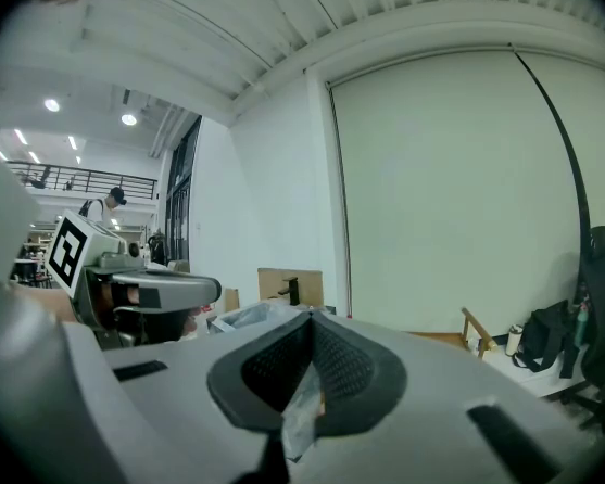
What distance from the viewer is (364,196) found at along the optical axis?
101.7 cm

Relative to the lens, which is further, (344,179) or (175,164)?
(175,164)

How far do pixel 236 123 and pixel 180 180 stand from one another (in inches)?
116.30

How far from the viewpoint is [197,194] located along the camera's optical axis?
218.4 centimetres

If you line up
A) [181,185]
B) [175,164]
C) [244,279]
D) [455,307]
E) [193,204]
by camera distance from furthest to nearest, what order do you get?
[175,164]
[181,185]
[193,204]
[244,279]
[455,307]

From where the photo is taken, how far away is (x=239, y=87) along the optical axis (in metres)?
1.34

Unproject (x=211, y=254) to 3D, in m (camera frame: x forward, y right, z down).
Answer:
(1.861, -1.107, 0.161)

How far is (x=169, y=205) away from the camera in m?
4.10

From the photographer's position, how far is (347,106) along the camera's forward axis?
1.06 meters

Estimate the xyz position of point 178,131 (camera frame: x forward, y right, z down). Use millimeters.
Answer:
(3769, -3895, -3322)

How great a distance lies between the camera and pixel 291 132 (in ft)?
3.83

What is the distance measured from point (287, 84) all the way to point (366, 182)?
1.32 metres

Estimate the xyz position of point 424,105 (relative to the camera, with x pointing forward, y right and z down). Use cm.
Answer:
(74.1, 83.7, -94.0)

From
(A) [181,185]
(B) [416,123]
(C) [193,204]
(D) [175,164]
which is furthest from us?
(D) [175,164]

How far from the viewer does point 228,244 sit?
5.336 ft

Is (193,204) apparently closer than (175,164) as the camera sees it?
Yes

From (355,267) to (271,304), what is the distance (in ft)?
2.00

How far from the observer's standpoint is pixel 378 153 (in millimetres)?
953

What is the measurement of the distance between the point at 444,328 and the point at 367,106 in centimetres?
164.2

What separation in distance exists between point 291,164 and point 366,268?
926 mm

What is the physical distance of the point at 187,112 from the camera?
3168 mm

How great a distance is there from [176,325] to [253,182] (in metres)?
1.44

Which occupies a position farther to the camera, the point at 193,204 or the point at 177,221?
the point at 177,221
